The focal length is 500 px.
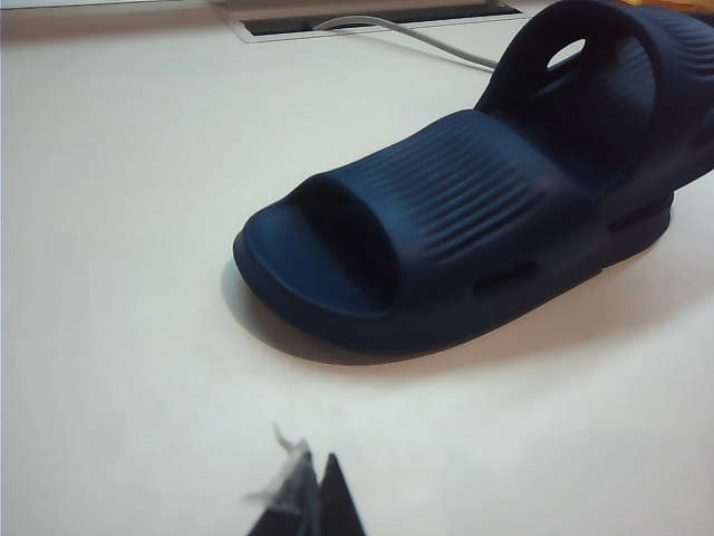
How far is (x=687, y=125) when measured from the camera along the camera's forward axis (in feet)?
0.73

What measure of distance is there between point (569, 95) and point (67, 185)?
0.981ft

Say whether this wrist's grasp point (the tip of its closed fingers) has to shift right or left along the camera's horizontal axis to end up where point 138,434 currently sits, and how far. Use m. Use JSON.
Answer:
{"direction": "left", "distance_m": 0.079}

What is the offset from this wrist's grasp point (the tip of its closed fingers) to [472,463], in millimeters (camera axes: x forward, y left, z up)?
(106, -51, -39)

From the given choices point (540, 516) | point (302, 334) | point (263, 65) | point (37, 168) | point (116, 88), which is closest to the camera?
point (540, 516)

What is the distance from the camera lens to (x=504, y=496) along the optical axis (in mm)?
192

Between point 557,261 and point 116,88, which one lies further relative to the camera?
point 116,88

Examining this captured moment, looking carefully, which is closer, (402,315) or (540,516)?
(540,516)

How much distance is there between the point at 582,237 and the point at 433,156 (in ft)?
0.26

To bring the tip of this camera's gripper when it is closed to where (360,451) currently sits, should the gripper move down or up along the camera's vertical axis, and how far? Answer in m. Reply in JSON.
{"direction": "down", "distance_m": 0.034}

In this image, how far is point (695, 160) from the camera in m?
0.24

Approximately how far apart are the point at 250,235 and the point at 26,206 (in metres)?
0.15

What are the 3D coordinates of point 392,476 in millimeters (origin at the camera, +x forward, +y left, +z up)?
(194, -10, -79)

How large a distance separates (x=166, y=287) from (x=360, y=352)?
10.6 cm

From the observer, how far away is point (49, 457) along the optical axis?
0.619ft

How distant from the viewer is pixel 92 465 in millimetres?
188

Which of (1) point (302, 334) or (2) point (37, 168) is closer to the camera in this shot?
(1) point (302, 334)

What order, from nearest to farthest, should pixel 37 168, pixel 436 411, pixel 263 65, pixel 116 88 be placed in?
pixel 436 411 < pixel 37 168 < pixel 116 88 < pixel 263 65

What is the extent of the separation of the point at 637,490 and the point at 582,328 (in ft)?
0.27

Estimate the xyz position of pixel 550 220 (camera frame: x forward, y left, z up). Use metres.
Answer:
(0.229, -0.083, 0.022)

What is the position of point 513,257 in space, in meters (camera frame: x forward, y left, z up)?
(0.227, -0.066, 0.005)

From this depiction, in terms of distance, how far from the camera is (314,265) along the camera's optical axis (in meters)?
0.24

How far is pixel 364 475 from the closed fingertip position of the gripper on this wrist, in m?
0.11

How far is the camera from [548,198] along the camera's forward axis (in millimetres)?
229

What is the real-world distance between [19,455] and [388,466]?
0.14m

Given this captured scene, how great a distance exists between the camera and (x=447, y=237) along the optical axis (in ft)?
0.72

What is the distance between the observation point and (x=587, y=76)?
0.27 meters
